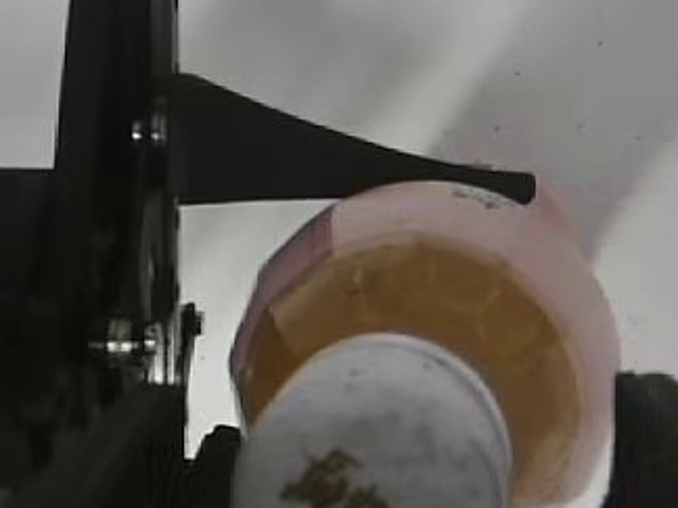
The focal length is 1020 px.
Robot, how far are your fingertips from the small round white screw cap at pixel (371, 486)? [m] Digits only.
0.018
